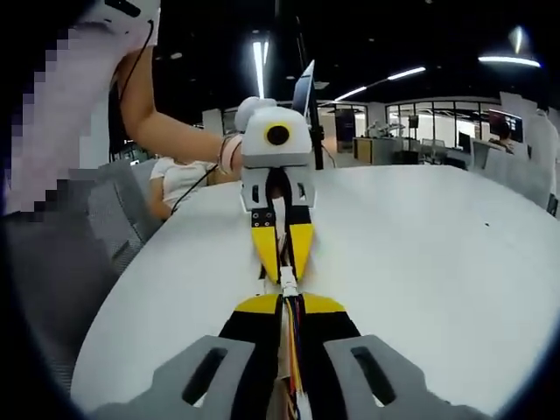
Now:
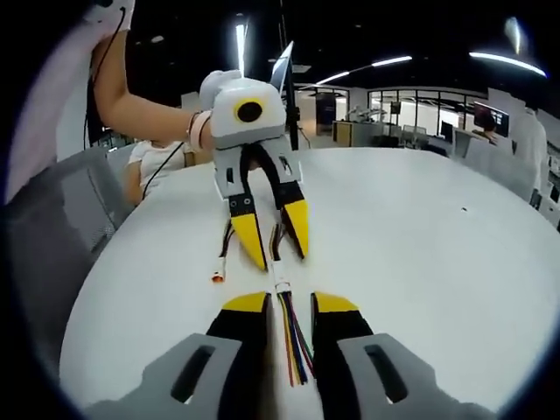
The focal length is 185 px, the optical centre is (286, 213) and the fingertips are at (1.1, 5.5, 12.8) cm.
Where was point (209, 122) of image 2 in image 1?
[240, 146]
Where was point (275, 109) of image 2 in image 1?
[300, 135]
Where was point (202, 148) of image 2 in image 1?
[232, 170]
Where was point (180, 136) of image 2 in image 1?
[210, 159]
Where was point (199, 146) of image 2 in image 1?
[230, 169]
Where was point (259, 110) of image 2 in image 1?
[286, 135]
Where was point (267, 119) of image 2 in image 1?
[293, 144]
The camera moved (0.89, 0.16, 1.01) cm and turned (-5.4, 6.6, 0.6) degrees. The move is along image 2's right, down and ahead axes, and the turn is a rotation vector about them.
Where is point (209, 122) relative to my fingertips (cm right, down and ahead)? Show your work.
In image 1: (240, 146)
Lens distortion: too large to triangulate
Estimated depth ~ 19.9 cm
Right of the camera ~ -9.7 cm
Down from the camera ~ -11.5 cm
From the fingertips = (right, down, depth) - fingertips = (-9.7, -11.5, 19.9) - (1.1, 5.5, 12.8) = (-10.8, -17.0, 7.1) cm
Is that point where the fingertips would close? no
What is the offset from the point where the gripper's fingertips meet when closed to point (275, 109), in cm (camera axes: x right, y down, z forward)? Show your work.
In image 1: (300, 135)
Lens distortion: too large to triangulate
Estimated depth ~ 15.0 cm
Right of the camera ~ -1.0 cm
Down from the camera ~ -9.5 cm
From the fingertips = (right, down, depth) - fingertips = (-1.0, -9.5, 15.0) - (1.1, 5.5, 12.8) = (-2.1, -15.0, 2.2) cm
Is that point where the fingertips would close? no
